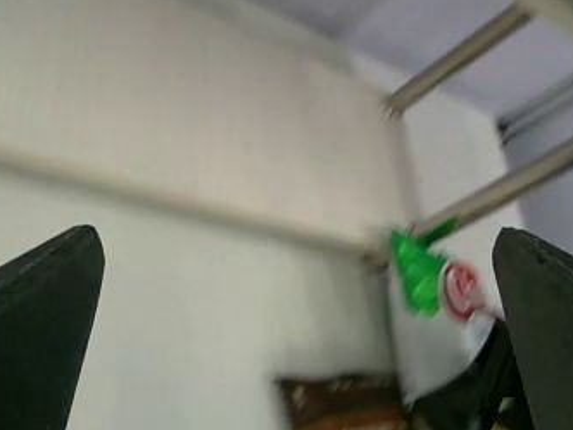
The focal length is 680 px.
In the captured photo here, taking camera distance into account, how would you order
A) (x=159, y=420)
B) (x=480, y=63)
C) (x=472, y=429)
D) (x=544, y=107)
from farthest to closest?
(x=544, y=107) > (x=480, y=63) > (x=159, y=420) > (x=472, y=429)

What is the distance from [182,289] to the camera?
0.547m

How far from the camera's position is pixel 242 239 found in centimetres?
60.7

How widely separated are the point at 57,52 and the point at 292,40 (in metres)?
0.367

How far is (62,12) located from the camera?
0.505 meters

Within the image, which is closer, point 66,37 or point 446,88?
point 66,37

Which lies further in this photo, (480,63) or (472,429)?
(480,63)

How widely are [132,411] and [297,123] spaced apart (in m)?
0.287

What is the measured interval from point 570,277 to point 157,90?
0.458 m

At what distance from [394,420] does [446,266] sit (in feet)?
0.456

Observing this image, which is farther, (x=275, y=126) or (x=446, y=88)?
(x=446, y=88)

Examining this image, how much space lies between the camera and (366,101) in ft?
2.318

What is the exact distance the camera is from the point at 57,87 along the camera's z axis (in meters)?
0.474

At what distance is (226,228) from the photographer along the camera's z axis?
0.601 metres

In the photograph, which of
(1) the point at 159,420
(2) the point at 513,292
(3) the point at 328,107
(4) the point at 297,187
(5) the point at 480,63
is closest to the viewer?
(2) the point at 513,292

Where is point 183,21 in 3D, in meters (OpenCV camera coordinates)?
(-0.090, -0.170, 0.583)

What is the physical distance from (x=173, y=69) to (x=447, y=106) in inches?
20.32

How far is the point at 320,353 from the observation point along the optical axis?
0.607 metres

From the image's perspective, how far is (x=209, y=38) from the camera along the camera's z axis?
59.6 centimetres

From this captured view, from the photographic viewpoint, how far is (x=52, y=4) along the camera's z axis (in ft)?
1.649

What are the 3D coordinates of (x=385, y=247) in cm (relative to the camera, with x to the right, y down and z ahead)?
(9.2, 3.0, 62.3)

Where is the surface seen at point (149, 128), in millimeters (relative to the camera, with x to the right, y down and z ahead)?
(-104, -66, 510)

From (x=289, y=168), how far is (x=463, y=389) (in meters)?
0.235
